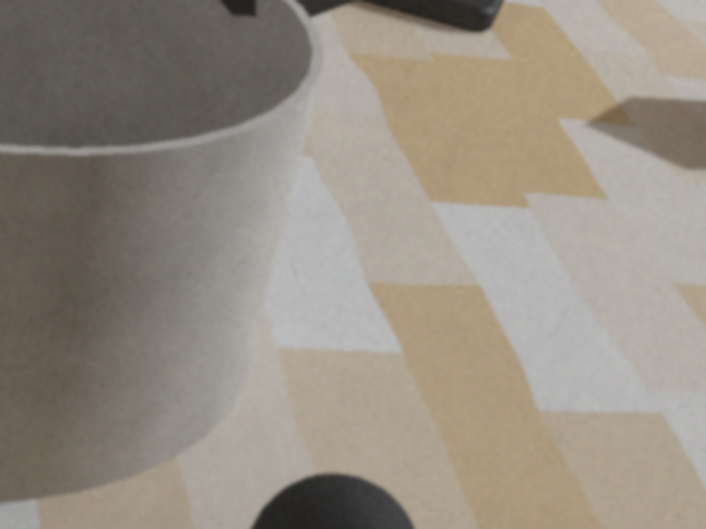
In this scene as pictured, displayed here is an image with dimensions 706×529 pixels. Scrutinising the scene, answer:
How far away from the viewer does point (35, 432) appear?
0.40m

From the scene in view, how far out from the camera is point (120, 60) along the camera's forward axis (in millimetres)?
519

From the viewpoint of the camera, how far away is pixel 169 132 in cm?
52.0

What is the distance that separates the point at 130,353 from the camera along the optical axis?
0.40m

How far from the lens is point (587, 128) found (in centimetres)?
67.9

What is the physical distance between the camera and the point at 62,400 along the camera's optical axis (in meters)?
0.40

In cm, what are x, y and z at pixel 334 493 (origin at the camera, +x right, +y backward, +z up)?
(-0.4, -37.4, -5.0)

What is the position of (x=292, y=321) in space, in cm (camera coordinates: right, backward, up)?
(-1.8, -50.7, -1.7)

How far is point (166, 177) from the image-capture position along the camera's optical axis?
0.38m

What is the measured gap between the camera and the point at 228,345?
436mm

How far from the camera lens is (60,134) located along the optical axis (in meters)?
0.54
